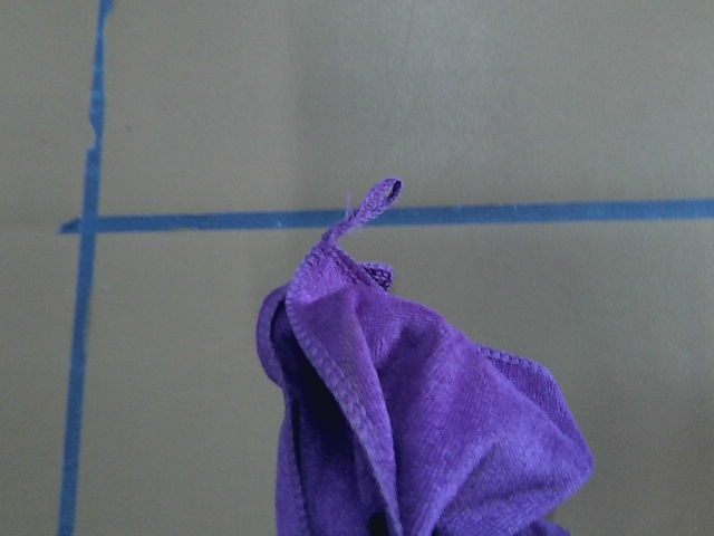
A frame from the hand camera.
Q: What's the depth of the point at 389,35 in this frame?
A: 296 millimeters B: 573 millimeters
A: A
Q: How much distance separates the camera from the point at 267,126?
A: 844 millimeters B: 422 millimeters C: 596 millimeters D: 298 millimeters
A: D
Q: Distance of the point at 165,476 from the lens?
A: 532 millimeters B: 150 millimeters C: 80 millimeters D: 283 millimeters
A: D
Q: What is the depth value of the point at 695,158?
A: 273 millimeters B: 58 millimeters C: 126 millimeters
A: A
Q: Would the point at 627,123 be more than 590 millimeters from the camera in this shot?
A: Yes B: No
A: B
